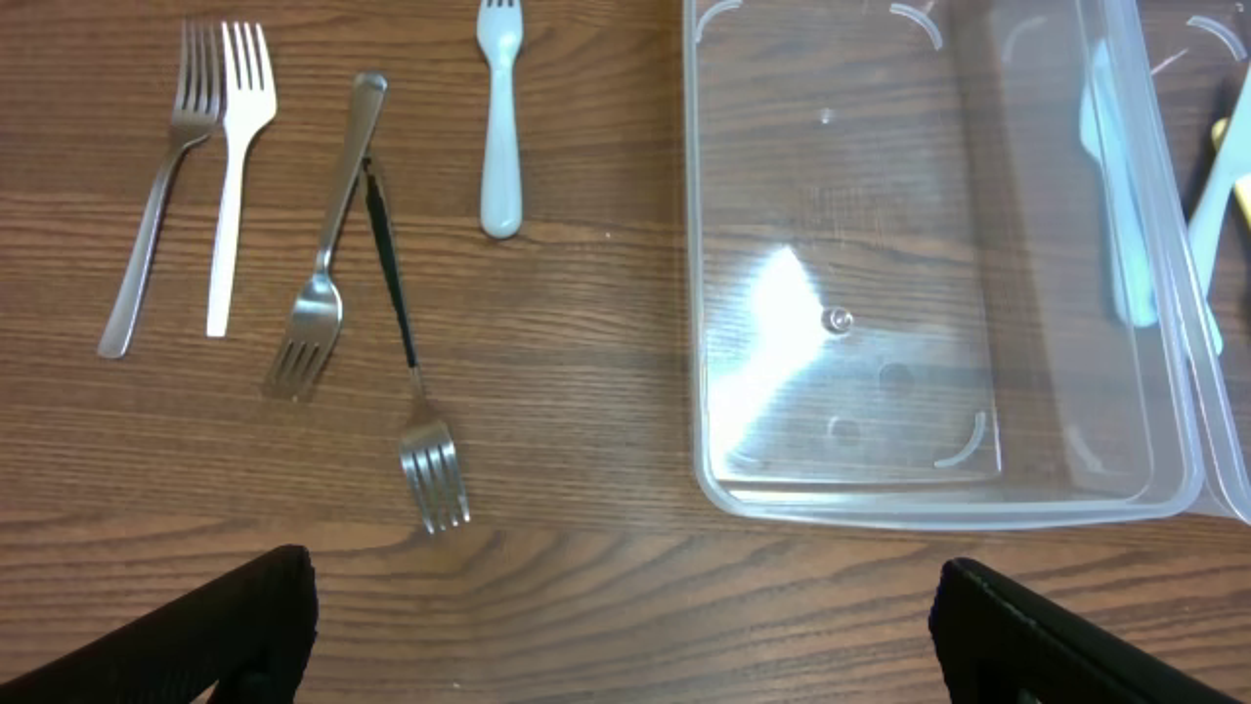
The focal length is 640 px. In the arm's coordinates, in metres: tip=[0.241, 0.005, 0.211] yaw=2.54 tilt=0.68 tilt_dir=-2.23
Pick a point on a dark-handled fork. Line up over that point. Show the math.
Dark-handled fork: pixel (411, 372)
Spot straight below the gripper: (604, 521)
Error right in the image: about -0.098 m
Error up in the image: about 0.072 m
Image right, in the arm's axes = (cos(yaw), sin(yaw)) = (cos(2.54), sin(2.54)) = (-0.824, 0.566)
Image up, in the arm's axes = (-sin(yaw), cos(yaw)) = (-0.566, -0.824)
Move = error right * image right + error up * image up = -0.098 * (-0.824, 0.566) + 0.072 * (-0.566, -0.824) = (0.040, -0.115) m
Goal = tip + move = (0.241, 0.005) + (0.040, -0.115) = (0.281, -0.110) m
Length of the move = sqrt(0.040^2 + (-0.115)^2) = 0.122 m
Already lined up (within 0.02 m)? 0.122 >= 0.02, so no
